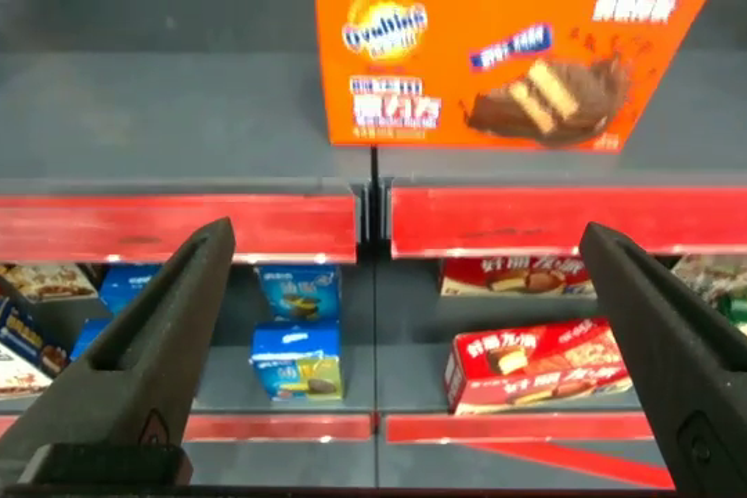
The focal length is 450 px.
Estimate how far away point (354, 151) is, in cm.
28.6
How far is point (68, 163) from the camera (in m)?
0.271
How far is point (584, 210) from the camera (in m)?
0.273
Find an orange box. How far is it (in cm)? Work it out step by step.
Position in the image: (505, 69)
Edges: (321, 76), (663, 76)
Size in the image = 663 − 321 = 342 px
True size ≈ 18.6 cm
Distance from the camera = focal length × true size / size in the image = 450 × 18.6 / 342 = 24.5 cm
